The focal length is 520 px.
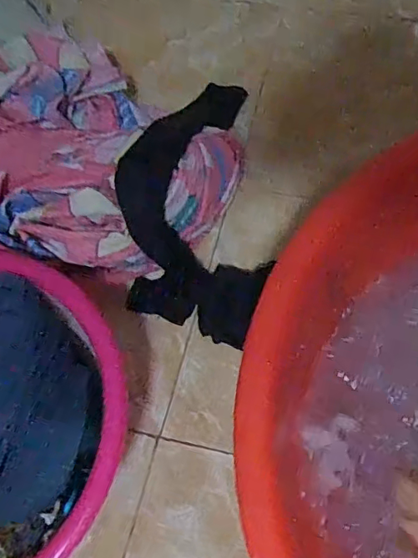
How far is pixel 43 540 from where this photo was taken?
1.395ft

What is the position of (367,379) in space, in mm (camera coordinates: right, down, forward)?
(146, 92, 465)

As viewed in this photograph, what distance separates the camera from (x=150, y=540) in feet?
1.559

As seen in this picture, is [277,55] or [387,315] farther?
[277,55]

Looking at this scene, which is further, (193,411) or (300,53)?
(300,53)

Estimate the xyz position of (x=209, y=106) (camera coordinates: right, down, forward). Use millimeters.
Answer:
(3, -210, 659)

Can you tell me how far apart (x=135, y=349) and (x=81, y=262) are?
104 mm

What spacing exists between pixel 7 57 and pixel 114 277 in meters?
0.298

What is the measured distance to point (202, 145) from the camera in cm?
52.8

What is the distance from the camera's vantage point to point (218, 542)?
0.465m

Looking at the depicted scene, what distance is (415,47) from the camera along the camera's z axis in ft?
2.259

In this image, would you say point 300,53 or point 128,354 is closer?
point 128,354

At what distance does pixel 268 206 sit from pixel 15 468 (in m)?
0.370

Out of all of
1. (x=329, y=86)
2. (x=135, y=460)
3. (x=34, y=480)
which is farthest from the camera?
(x=329, y=86)

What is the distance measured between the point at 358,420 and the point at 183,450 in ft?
0.564

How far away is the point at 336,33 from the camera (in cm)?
70.2

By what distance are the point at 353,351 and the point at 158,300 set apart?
219mm

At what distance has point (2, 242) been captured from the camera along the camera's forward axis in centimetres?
53.0

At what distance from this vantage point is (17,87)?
2.084 ft

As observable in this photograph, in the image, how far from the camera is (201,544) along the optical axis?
18.38 inches

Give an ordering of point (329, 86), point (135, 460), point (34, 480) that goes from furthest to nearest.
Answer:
point (329, 86) > point (135, 460) > point (34, 480)

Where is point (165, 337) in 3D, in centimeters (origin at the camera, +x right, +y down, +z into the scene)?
(-4.5, 6.3, 55.8)

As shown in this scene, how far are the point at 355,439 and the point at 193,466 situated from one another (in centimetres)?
15.8
